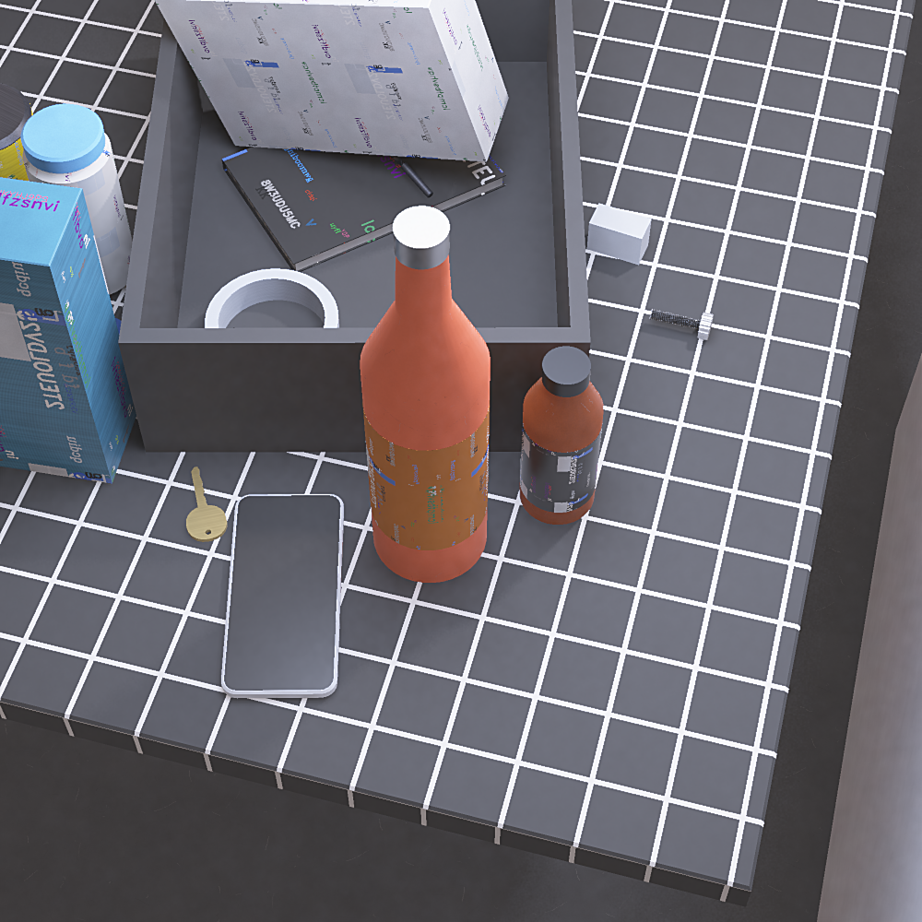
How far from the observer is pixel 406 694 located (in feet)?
3.66

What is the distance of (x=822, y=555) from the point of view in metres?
2.19

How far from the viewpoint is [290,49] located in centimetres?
125.0

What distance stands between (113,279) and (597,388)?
0.36 m

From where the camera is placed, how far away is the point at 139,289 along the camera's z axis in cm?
115.1

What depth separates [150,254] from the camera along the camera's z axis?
3.850 ft

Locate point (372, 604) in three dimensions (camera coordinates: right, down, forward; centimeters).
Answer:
(-5.8, 9.3, 115.3)

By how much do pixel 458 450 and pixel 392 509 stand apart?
7.8 centimetres

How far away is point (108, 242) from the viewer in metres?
1.26

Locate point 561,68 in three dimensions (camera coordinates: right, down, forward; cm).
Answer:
(7.2, -28.1, 126.9)

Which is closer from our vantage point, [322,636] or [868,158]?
[322,636]

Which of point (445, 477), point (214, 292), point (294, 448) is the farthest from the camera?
point (214, 292)

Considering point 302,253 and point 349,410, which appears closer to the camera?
point 349,410

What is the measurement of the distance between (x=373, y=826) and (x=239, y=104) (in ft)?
3.10

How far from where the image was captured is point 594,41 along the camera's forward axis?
146.1cm

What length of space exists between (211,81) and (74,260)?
297 millimetres

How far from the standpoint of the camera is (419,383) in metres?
1.00
